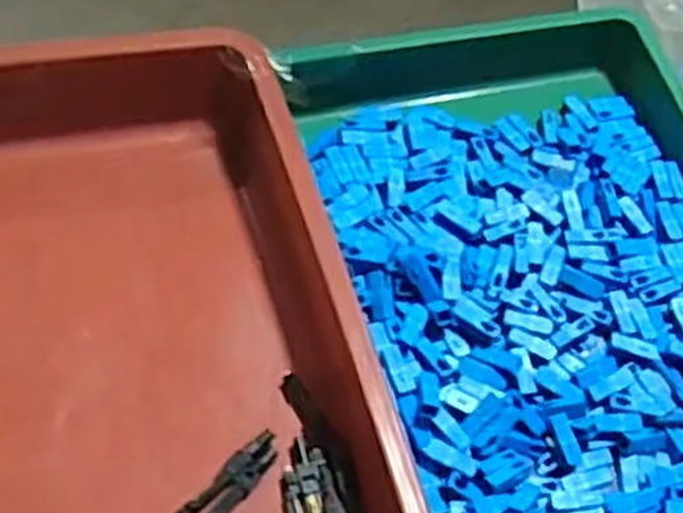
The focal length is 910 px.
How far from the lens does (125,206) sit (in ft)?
1.63

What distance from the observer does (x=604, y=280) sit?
0.47 metres

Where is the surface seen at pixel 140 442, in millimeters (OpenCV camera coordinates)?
(-90, 85, 429)

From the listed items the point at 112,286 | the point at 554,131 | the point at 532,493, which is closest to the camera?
the point at 532,493

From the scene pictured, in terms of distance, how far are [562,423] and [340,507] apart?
0.11 metres

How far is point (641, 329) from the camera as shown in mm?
454

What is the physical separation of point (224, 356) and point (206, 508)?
78 mm

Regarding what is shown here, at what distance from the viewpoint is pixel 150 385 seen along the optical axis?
17.54 inches

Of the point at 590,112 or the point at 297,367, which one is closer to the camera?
the point at 297,367

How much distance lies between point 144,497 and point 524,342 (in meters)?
0.19

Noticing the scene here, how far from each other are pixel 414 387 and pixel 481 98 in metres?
0.20

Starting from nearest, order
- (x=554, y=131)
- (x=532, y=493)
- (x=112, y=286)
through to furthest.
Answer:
1. (x=532, y=493)
2. (x=112, y=286)
3. (x=554, y=131)

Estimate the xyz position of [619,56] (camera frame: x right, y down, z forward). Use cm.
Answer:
(16.9, -12.2, 55.3)

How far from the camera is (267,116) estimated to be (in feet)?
1.55

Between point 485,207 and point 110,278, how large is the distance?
194 mm

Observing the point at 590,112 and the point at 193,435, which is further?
the point at 590,112

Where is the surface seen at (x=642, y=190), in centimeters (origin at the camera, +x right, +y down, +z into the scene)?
(16.9, -3.8, 50.1)

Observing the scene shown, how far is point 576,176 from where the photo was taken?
510mm

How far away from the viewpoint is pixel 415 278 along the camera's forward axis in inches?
17.84

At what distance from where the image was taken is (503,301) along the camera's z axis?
1.504ft

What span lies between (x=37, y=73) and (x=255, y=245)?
0.442 feet

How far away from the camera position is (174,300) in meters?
0.47
